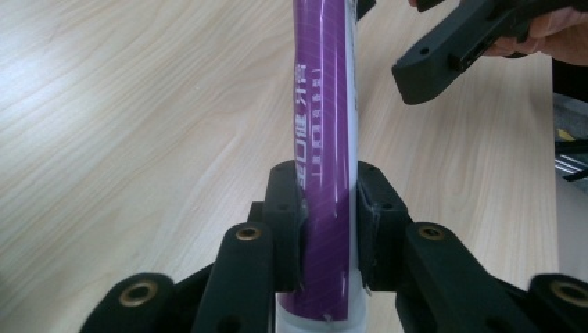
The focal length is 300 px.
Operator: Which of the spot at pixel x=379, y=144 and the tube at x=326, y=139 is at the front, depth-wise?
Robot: tube at x=326, y=139
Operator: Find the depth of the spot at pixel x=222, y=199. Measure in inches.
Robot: 7.4
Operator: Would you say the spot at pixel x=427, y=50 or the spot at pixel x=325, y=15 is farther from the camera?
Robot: spot at pixel x=427, y=50
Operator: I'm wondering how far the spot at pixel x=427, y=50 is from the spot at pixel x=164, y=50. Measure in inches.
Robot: 8.7
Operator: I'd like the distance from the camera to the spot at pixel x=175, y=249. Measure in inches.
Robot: 6.6
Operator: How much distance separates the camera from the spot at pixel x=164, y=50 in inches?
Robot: 9.9
